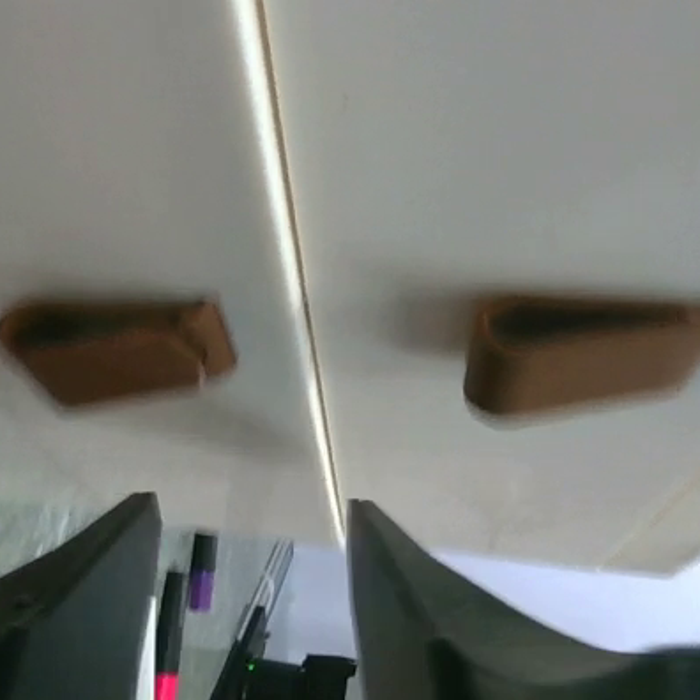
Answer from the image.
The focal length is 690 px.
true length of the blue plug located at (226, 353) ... not in frame
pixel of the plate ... not visible
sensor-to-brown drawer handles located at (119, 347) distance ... 0.116 metres
